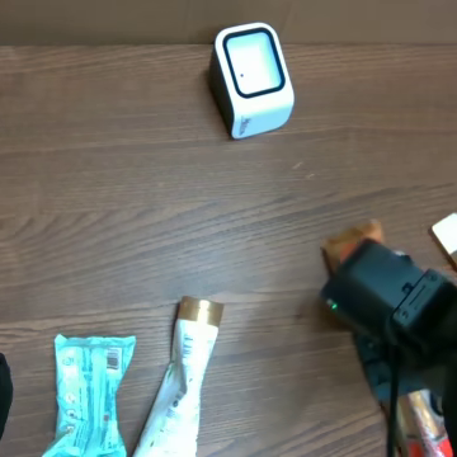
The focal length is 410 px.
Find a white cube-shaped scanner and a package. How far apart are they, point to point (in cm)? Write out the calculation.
White cube-shaped scanner: at (250, 84), depth ≈ 53.0 cm
Package: at (93, 359), depth ≈ 43.9 cm
Offset across the image ≈ 37.0 cm
Depth offset = 53.0 - 43.9 = 9.1 cm
Total distance = √(offset across the image² + depth offset²) = √(37.0² + 9.1²) = 38.1 cm
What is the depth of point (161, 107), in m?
0.577
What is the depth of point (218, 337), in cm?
49.4
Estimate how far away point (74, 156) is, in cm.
53.2
